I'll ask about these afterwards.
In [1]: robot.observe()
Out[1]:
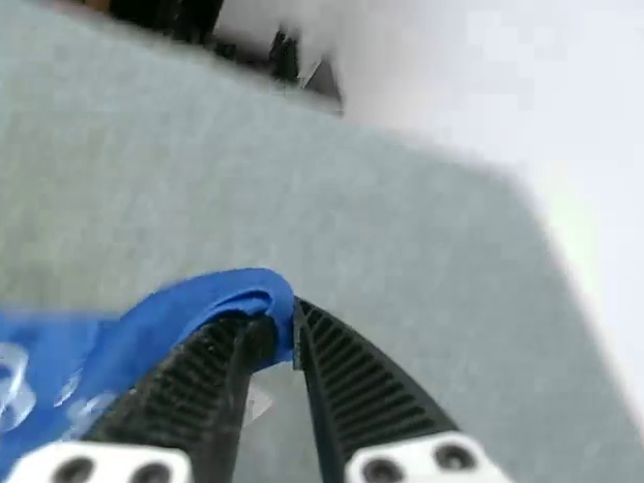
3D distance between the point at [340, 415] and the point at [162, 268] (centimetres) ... 21.6
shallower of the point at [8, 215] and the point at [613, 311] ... point at [8, 215]
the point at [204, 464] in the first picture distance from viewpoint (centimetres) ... 8.0
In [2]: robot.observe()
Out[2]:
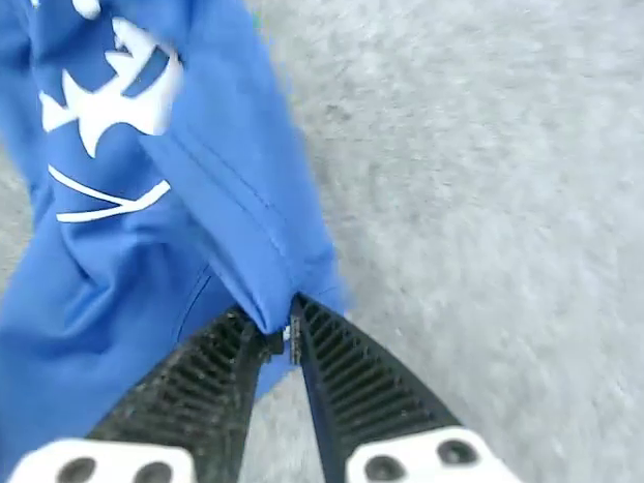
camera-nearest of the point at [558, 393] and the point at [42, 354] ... point at [42, 354]
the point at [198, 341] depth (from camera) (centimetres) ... 10.9
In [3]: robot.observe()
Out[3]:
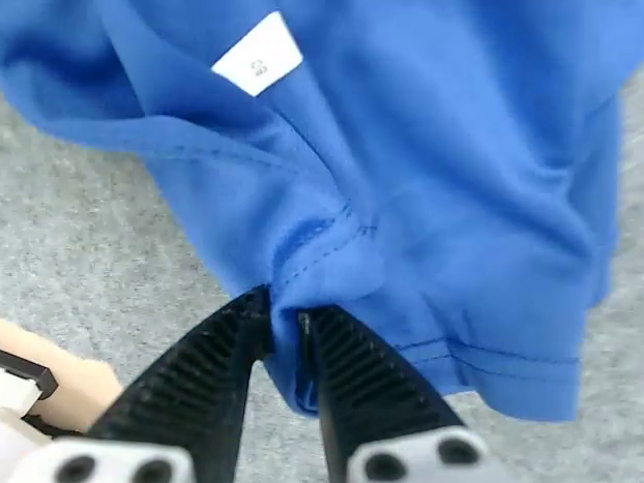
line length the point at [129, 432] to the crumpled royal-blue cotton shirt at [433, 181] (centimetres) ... 10.3
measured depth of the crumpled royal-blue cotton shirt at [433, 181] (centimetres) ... 14.2
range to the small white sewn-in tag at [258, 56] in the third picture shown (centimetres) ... 12.7
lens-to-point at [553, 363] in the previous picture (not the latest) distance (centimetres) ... 28.2
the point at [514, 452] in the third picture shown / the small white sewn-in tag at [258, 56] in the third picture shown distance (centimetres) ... 21.0
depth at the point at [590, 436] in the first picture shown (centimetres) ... 33.7
